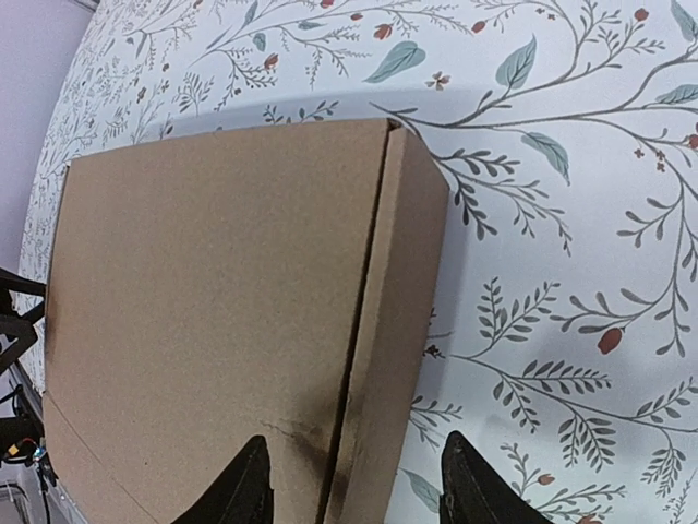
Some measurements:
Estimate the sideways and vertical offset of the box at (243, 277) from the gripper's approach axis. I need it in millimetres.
left: 36 millimetres, then up: 31 millimetres
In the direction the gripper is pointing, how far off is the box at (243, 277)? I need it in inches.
1.7 inches
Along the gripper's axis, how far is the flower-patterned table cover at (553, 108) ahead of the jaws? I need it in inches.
3.3 inches
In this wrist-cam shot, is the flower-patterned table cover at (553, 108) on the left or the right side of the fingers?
right
